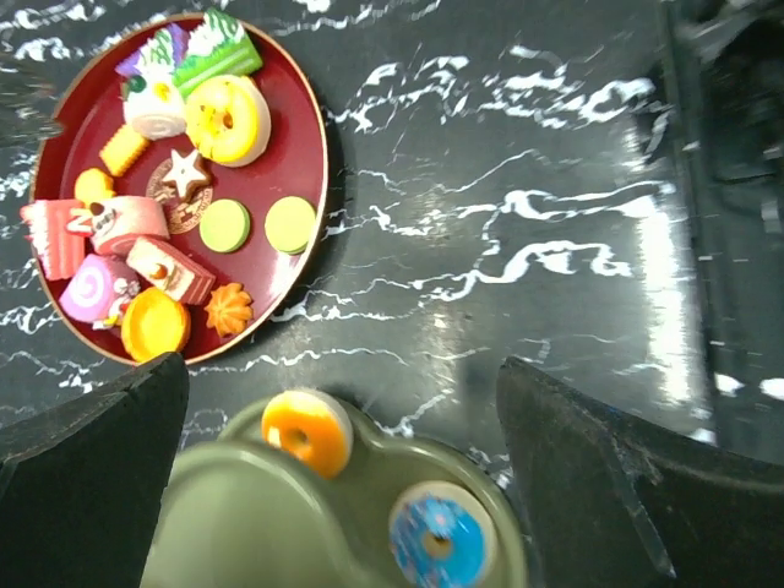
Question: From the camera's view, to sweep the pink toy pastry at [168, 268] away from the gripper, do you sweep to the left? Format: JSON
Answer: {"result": "yes"}

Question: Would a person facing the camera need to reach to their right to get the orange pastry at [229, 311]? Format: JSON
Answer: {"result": "yes"}

